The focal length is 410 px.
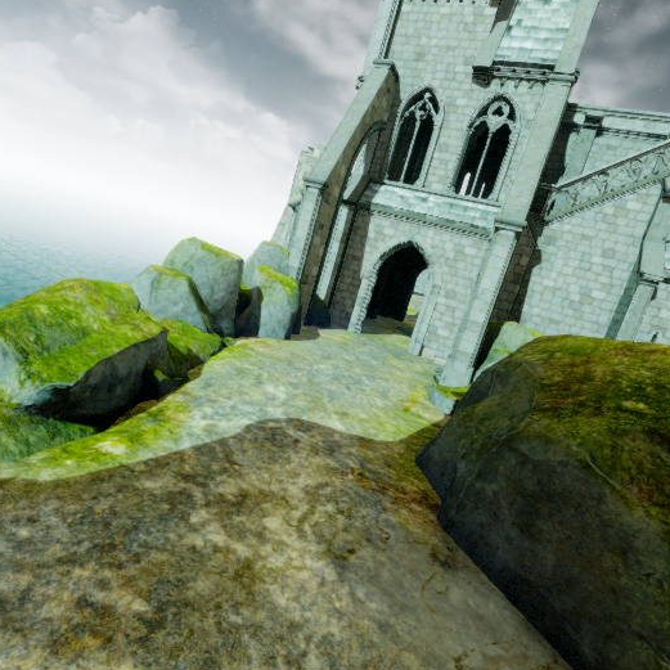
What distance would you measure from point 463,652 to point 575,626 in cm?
133

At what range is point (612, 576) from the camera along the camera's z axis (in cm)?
461

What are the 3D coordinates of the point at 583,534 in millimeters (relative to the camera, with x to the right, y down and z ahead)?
(2837, 2285, 4963)

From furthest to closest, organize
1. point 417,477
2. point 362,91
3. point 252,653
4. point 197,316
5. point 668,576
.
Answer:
point 362,91 > point 197,316 > point 417,477 > point 668,576 > point 252,653

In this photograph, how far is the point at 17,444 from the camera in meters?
5.01

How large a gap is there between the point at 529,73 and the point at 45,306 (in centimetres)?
1923

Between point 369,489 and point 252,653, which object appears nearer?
point 252,653

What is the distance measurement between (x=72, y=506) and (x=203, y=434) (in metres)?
2.39

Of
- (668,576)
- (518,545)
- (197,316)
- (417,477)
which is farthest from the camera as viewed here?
(197,316)

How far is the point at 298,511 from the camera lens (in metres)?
5.43

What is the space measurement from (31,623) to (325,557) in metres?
2.80

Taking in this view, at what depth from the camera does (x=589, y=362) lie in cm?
729

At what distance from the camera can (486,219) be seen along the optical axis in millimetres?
17414

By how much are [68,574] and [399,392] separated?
9464 millimetres

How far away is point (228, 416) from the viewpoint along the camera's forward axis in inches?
293

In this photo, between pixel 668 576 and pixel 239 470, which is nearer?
pixel 668 576

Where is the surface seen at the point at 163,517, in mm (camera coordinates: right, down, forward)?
(-1930, 2050, 4581)

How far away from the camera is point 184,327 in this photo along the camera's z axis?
10741 mm

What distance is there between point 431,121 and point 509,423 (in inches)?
903

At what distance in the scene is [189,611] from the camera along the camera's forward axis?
3.62 metres

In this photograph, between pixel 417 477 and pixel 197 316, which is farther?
pixel 197 316

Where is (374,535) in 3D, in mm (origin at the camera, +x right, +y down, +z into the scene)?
(502, 2586, 5426)

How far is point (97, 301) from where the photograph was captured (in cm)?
746
